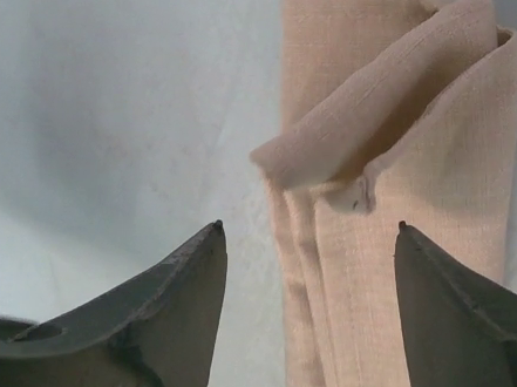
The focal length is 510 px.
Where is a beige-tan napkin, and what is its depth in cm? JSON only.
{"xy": [392, 151], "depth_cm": 14.8}
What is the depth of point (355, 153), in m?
0.153
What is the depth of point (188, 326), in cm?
10.3
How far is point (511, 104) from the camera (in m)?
0.161
